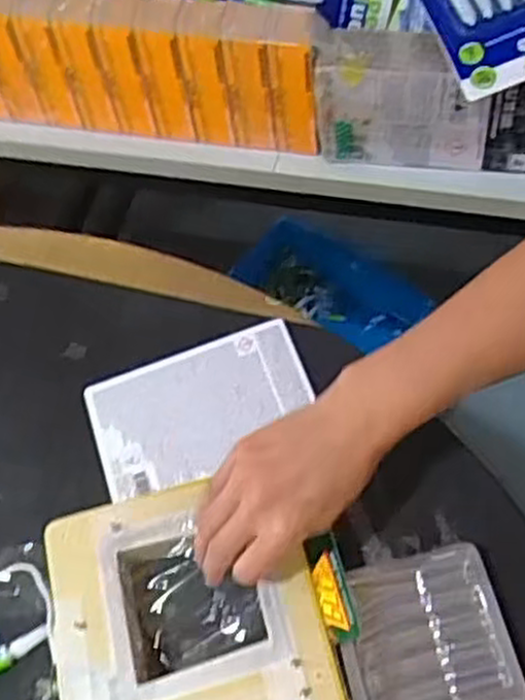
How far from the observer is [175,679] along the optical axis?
490 mm

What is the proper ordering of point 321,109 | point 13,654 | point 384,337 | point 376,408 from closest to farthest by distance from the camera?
point 376,408 → point 13,654 → point 321,109 → point 384,337

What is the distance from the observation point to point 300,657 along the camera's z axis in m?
0.487

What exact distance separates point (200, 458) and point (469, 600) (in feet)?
0.723

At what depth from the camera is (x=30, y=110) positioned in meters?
0.786

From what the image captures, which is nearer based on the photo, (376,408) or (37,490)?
(376,408)

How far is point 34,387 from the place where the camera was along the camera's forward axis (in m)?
0.650

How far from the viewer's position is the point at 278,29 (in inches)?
25.20

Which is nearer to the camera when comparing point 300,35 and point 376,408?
point 376,408

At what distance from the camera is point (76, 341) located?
2.191ft

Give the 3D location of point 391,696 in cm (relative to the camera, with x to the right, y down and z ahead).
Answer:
(8.0, 21.3, 48.0)

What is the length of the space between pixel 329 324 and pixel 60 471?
1.014m

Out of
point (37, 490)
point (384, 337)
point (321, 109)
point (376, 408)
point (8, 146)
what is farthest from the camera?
point (384, 337)

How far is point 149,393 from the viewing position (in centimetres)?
63.1

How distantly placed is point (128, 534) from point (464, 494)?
0.783 feet

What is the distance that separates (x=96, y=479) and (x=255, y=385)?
0.141m

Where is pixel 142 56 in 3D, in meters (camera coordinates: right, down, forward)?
(-0.103, -0.253, 0.695)

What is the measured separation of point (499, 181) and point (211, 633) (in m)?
0.454

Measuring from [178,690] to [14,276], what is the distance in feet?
1.293

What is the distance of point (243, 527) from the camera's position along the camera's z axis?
1.522 ft

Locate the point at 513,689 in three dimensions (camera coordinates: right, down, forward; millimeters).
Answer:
(154, 208, 475)

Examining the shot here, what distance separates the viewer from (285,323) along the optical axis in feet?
2.115

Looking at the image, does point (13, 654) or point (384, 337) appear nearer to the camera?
point (13, 654)
